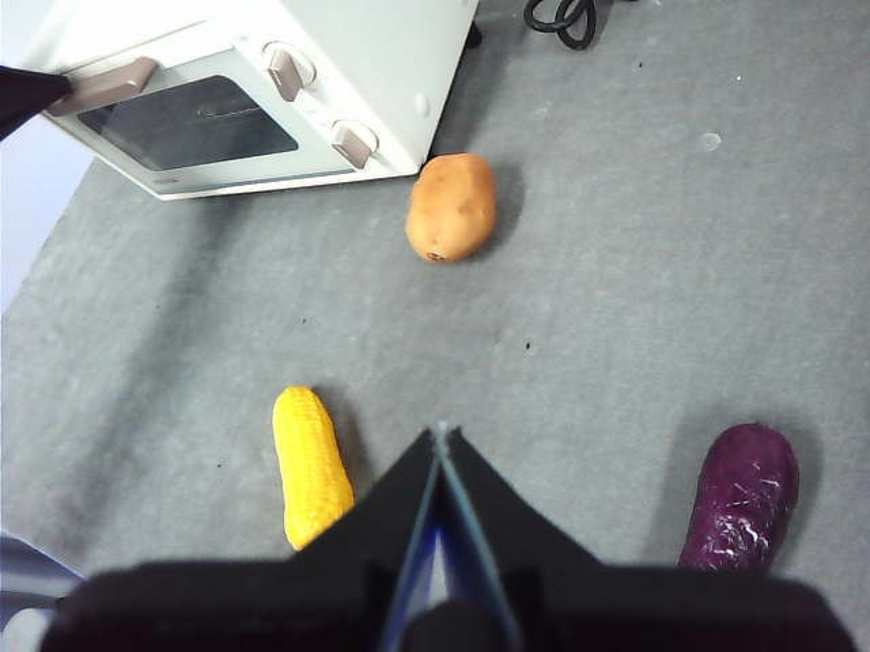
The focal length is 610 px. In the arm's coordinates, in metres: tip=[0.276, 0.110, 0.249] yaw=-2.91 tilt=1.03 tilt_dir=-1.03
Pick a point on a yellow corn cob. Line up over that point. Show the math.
Yellow corn cob: pixel (318, 495)
Spot straight below the gripper: (653, 606)
Offset right in the picture ≈ -0.190 m
Offset up in the picture ≈ 0.073 m
Picture right, in the arm's axes = (cos(yaw), sin(yaw)) = (cos(-2.91), sin(-2.91)) = (-0.973, -0.230)
Picture up, in the arm's axes = (-sin(yaw), cos(yaw)) = (0.230, -0.973)
Move = offset right × picture right + offset up × picture up = -0.190 × (-0.973, -0.230) + 0.073 × (0.230, -0.973) = (0.202, -0.027) m
New position = tip + move = (0.276, 0.110) + (0.202, -0.027) = (0.478, 0.083) m
Length of the move = √(0.202² + (-0.027)²) = 0.204 m
Lined up to begin with (within 0.02 m)? 0.204 ≥ 0.02, so no
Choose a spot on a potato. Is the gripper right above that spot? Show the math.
Potato: pixel (451, 213)
Spot straight below the gripper: (653, 606)
Offset right in the picture ≈ -0.080 m
Offset up in the picture ≈ 0.248 m
Picture right, in the arm's axes = (cos(yaw), sin(yaw)) = (cos(-2.91), sin(-2.91)) = (-0.973, -0.230)
Picture up, in the arm's axes = (-sin(yaw), cos(yaw)) = (0.230, -0.973)
Move = offset right × picture right + offset up × picture up = -0.080 × (-0.973, -0.230) + 0.248 × (0.230, -0.973) = (0.135, -0.223) m
New position = tip + move = (0.276, 0.110) + (0.135, -0.223) = (0.411, -0.113) m
Length of the move = √(0.135² + (-0.223)²) = 0.261 m
Lined up (within 0.02 m)? 0.261 ≥ 0.02, so no
